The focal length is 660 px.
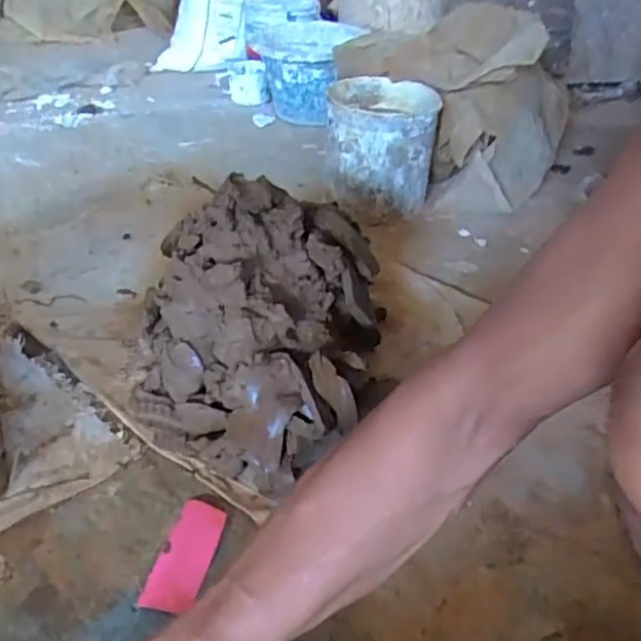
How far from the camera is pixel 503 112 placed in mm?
1072

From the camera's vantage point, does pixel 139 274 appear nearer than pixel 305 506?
No

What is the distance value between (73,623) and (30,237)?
0.59 m

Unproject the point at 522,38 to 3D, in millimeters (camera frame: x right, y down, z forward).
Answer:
(305, -425, 988)

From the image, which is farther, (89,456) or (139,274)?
(139,274)

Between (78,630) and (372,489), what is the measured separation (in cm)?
31.1

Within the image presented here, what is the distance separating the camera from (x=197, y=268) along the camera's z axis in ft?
2.11

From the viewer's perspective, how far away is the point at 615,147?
123.7 cm

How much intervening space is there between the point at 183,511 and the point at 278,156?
2.613ft

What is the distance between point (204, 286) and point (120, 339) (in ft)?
0.69

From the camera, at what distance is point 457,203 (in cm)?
106.2

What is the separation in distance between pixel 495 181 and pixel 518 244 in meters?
0.13

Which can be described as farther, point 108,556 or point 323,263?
point 323,263

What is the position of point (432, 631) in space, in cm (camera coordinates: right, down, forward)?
(9.2, 25.4, 53.5)

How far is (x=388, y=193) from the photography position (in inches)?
39.08

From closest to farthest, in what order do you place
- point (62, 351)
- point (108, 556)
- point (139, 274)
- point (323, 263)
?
point (108, 556), point (323, 263), point (62, 351), point (139, 274)

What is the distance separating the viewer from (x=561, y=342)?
1.030 ft

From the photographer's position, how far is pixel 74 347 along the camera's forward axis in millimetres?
760

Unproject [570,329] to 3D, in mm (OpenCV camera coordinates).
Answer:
(117, 4, 308)

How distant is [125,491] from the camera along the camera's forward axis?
0.63m

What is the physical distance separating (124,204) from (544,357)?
0.88 m

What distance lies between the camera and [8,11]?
1.74 m

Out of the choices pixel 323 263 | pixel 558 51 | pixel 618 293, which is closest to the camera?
pixel 618 293
